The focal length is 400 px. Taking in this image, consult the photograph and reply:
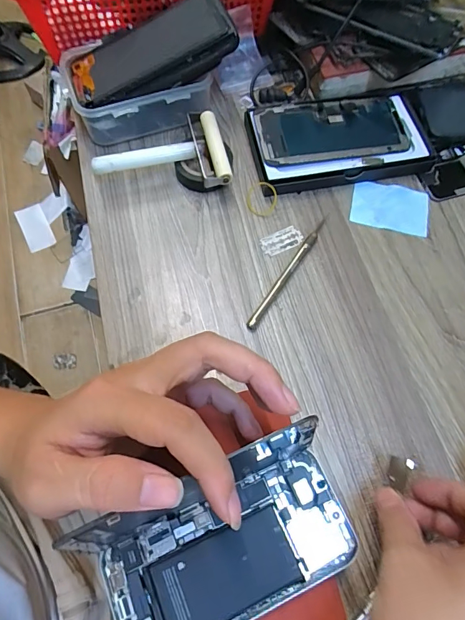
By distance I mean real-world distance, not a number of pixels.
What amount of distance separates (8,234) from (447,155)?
1.210 meters

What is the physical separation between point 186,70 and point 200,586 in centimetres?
40.5

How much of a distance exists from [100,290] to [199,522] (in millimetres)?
207

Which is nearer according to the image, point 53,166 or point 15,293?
point 53,166

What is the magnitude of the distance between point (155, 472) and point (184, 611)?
106 millimetres

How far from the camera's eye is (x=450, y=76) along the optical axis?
0.458m

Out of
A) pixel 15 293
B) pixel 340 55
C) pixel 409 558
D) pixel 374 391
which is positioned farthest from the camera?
pixel 15 293

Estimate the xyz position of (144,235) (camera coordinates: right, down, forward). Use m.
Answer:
(-0.081, -0.070, 0.374)

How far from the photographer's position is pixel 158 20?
0.375 metres

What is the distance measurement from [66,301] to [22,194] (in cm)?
40.2

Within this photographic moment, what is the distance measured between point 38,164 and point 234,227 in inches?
45.97

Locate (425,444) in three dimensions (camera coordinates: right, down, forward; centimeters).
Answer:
(15.0, 10.4, 31.2)

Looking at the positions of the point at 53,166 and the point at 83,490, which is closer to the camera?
the point at 83,490

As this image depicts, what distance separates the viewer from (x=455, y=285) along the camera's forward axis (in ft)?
1.190

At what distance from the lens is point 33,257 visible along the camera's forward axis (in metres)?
1.192

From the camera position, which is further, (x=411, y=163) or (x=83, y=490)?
(x=411, y=163)

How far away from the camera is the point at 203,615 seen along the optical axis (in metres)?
0.230

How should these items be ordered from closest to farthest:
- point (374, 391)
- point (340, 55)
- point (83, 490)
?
point (83, 490), point (374, 391), point (340, 55)

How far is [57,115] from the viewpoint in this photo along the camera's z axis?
3.284ft

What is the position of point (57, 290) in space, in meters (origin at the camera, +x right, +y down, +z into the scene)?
(-0.503, -0.056, 1.154)

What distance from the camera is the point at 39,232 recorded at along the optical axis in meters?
1.206

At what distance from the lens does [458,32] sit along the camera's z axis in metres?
0.404

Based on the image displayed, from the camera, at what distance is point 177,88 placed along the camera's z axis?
37.6 centimetres
